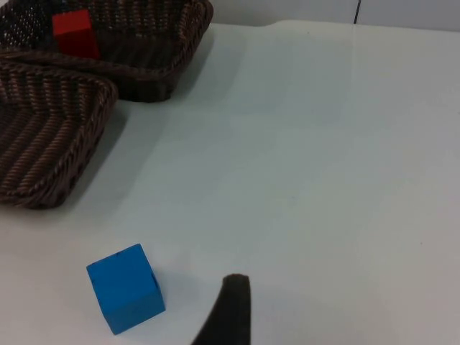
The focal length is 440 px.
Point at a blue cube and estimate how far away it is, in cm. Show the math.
Location: (126, 288)
Endpoints: (111, 255), (141, 322)
Size in pixels = sqrt((141 - 111)^2 + (322 - 255)^2) = 73 px
True size ≈ 6.6 cm
Depth = focal length * true size / size in pixels = 440 * 6.6 / 73 = 39.8 cm
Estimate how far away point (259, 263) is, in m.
0.436
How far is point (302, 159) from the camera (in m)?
0.524
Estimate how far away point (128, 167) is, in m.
0.521
